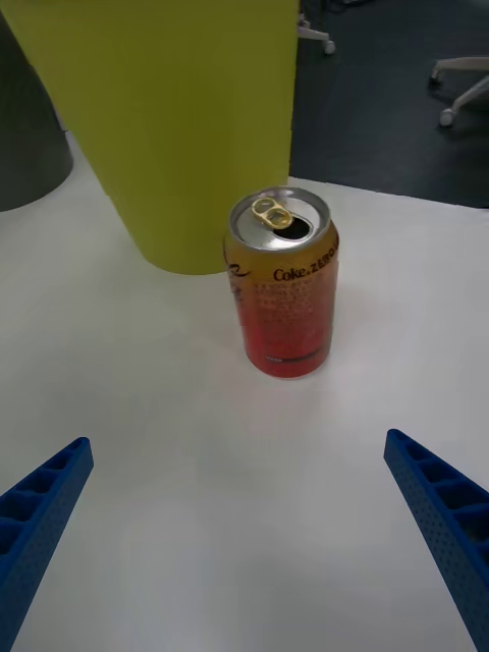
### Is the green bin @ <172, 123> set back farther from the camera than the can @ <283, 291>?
Yes.

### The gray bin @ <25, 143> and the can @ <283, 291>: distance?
41.5 centimetres.

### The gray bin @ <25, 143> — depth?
45.7 centimetres.

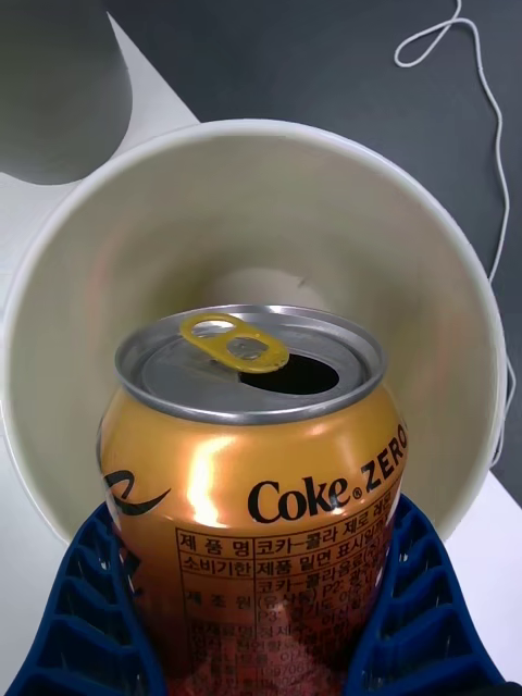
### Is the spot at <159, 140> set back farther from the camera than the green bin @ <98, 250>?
No.

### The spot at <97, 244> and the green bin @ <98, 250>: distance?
0.5 centimetres.

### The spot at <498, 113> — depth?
50.9 centimetres.

